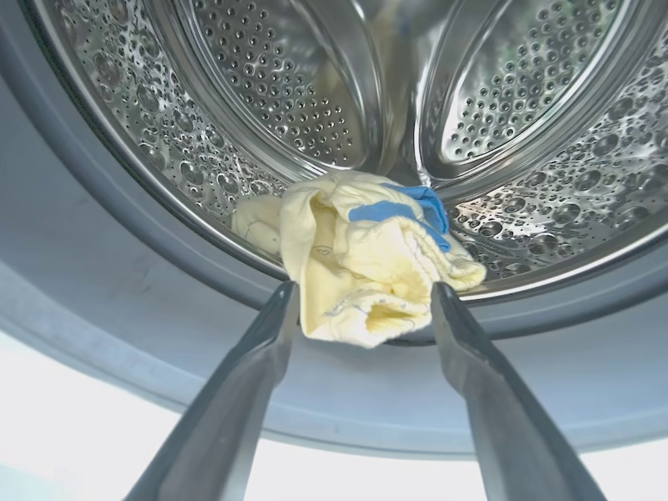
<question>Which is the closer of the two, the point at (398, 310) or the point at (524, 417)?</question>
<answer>the point at (524, 417)</answer>
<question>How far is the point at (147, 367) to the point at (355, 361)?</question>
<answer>8.5 centimeters</answer>
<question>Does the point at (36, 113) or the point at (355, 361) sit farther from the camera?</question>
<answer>the point at (355, 361)</answer>
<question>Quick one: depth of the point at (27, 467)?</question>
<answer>14.7 centimeters</answer>
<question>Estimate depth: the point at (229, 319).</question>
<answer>15.3 centimeters</answer>
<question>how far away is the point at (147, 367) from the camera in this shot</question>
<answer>11.5 centimeters</answer>
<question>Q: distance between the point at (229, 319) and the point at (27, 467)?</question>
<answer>10.3 centimeters</answer>
